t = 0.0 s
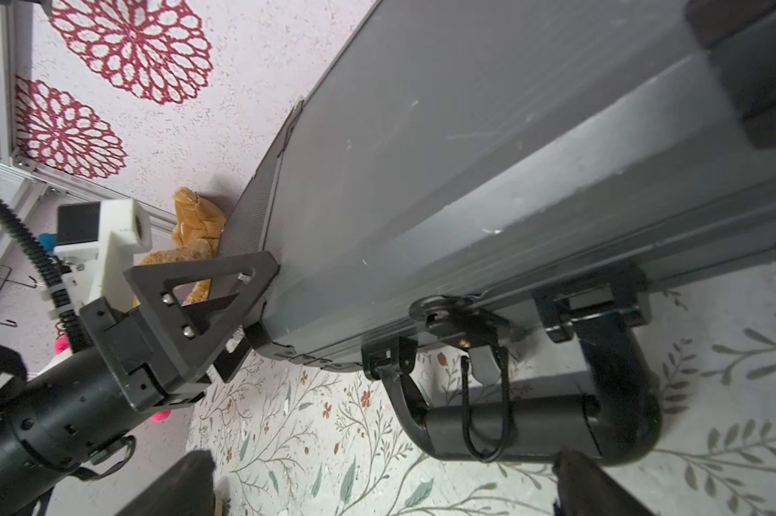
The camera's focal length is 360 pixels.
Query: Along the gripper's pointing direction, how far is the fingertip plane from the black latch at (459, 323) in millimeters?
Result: 73 millimeters.
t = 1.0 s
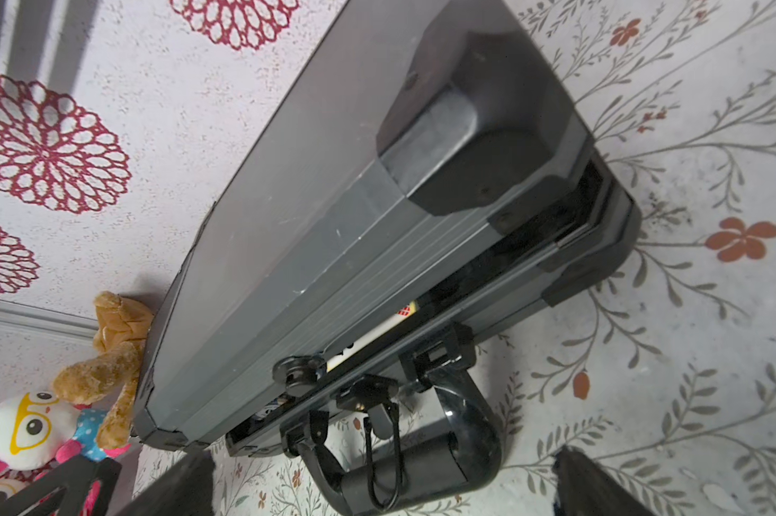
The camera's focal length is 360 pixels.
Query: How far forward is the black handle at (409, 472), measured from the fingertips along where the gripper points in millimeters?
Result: 61 millimeters.
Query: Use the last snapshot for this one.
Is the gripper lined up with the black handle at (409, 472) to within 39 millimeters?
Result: No.
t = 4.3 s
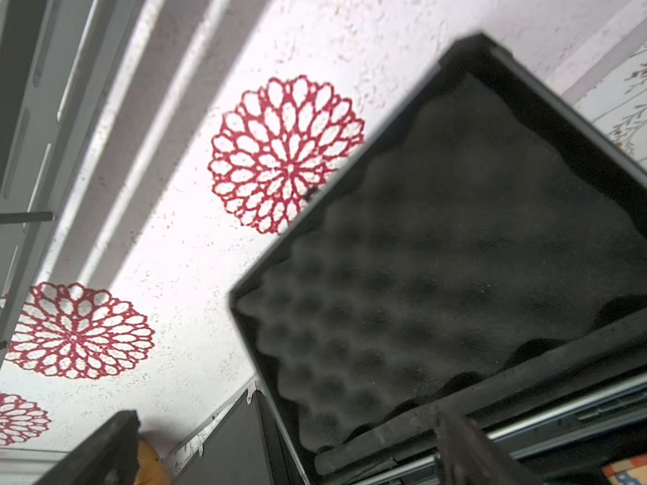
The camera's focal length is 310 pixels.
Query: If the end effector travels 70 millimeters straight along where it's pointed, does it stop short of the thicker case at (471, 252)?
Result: Yes.
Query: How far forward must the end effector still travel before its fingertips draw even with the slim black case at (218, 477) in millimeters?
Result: 179 millimeters.
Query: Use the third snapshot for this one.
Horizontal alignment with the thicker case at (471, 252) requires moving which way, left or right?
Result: Right.
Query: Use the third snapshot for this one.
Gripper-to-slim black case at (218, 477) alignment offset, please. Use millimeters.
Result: 95 millimeters left, 340 millimeters down.
